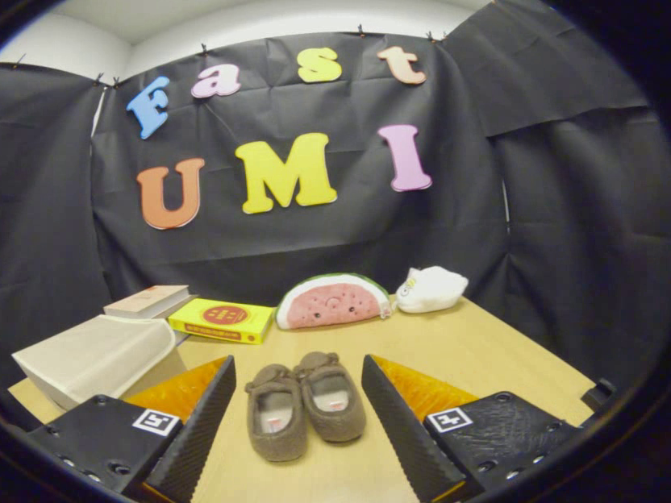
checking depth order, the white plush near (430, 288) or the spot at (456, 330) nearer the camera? spot at (456, 330)
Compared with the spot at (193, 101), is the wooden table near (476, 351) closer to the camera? yes
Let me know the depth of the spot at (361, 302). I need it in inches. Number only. 25.6
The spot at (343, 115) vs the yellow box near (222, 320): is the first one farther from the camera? yes
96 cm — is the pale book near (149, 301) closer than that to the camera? yes
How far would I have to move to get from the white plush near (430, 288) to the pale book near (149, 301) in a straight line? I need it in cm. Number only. 77.5
